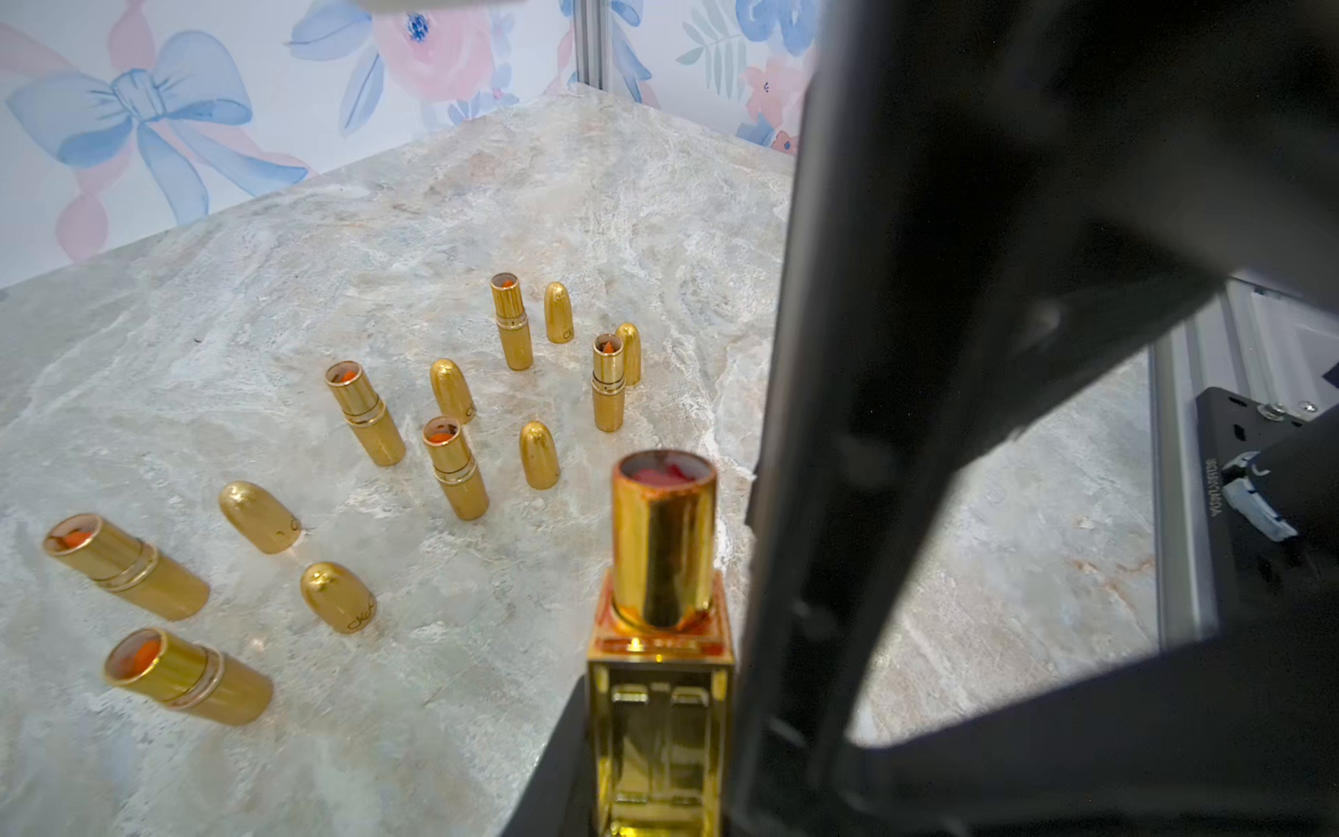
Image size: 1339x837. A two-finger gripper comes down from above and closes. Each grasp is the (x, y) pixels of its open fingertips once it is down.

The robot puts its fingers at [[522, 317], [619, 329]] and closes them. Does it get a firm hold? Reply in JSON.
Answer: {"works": false, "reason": "finger_hits_object"}

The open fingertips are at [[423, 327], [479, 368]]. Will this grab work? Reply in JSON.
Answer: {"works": false, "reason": "misses"}

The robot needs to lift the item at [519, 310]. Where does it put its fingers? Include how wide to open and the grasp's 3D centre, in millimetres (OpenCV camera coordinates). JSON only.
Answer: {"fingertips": [[481, 329], [544, 319]], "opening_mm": 39, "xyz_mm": [-94, -59, 301]}

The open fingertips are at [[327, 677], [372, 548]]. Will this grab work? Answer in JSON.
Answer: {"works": true}

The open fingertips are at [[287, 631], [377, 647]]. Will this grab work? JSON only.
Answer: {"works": false, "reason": "blocked"}

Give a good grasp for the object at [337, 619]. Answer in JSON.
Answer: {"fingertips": [[305, 652], [388, 569]]}

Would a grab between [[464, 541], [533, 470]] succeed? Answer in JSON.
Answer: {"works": false, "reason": "misses"}

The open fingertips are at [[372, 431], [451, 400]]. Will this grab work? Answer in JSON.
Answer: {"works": false, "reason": "misses"}

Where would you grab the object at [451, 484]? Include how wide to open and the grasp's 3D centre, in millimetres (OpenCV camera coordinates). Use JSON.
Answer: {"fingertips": [[416, 491], [498, 454]], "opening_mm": 40, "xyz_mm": [-99, 22, 231]}

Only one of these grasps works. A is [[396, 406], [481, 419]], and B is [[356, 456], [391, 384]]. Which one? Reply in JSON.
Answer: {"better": "B", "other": "finger_hits_object"}

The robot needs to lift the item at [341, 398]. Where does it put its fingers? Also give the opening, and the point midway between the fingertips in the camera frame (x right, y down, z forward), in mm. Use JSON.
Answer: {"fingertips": [[328, 437], [407, 399]], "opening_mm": 40, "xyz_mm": [-153, -3, 247]}

